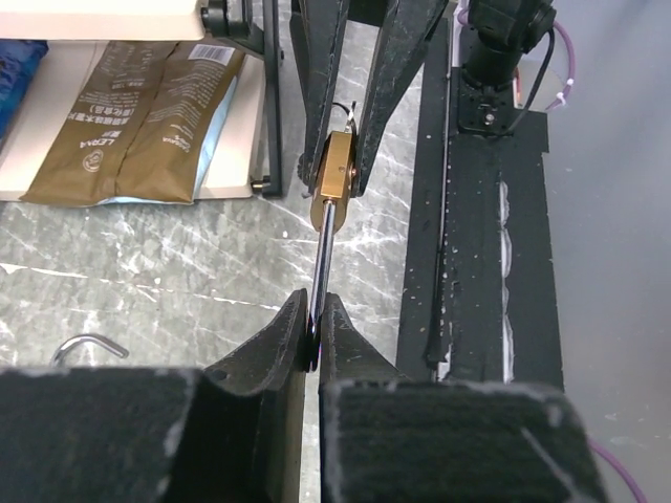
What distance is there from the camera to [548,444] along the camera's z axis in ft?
0.105

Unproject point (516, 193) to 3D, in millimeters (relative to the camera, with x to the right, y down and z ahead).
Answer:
(211, -71, 474)

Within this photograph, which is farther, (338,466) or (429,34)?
(429,34)

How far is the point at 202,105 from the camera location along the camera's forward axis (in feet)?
1.489

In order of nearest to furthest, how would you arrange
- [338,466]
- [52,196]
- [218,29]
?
1. [338,466]
2. [218,29]
3. [52,196]

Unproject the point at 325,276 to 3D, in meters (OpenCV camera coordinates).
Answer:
(-0.003, 0.007, 0.140)

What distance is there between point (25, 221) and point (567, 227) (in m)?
0.609

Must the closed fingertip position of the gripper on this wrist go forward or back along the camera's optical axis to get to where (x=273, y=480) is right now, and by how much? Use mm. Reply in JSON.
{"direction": "back", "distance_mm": 82}

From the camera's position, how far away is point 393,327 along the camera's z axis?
41.0 centimetres

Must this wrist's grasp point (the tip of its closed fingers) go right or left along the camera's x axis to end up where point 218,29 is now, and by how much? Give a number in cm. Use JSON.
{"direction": "left", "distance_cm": 7.2}

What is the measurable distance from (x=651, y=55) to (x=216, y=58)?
0.593 meters

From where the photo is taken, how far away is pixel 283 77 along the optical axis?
55.5cm

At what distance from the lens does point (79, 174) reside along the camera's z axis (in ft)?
1.421

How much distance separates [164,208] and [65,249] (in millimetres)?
113

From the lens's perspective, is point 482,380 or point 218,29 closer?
point 218,29

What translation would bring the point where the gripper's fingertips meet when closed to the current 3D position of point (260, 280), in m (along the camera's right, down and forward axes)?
(-0.071, 0.010, 0.281)

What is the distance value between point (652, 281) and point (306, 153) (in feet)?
1.474

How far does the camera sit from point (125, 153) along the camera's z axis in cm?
43.2

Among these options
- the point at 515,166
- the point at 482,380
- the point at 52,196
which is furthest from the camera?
the point at 515,166

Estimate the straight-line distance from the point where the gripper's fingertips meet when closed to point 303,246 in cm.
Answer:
30.1

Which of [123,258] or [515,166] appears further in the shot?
[515,166]

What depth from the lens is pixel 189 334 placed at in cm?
40.5

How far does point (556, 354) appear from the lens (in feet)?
1.293

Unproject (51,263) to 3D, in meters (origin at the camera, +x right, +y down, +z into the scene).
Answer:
(-0.304, 0.010, 0.437)

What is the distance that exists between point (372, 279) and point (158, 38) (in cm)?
28.3

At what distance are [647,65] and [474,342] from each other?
482 mm

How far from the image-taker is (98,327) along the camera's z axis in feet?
1.338
